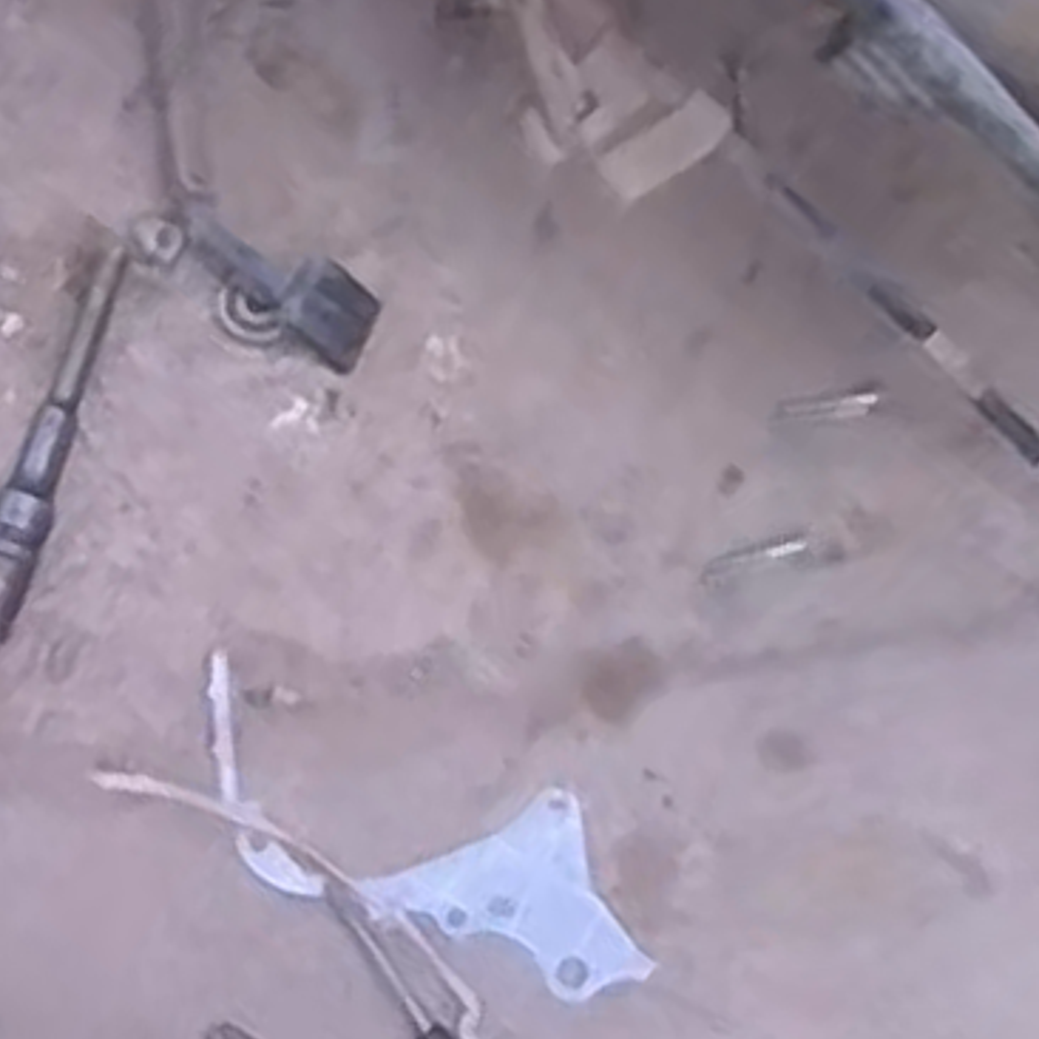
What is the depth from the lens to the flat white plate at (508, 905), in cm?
63.8
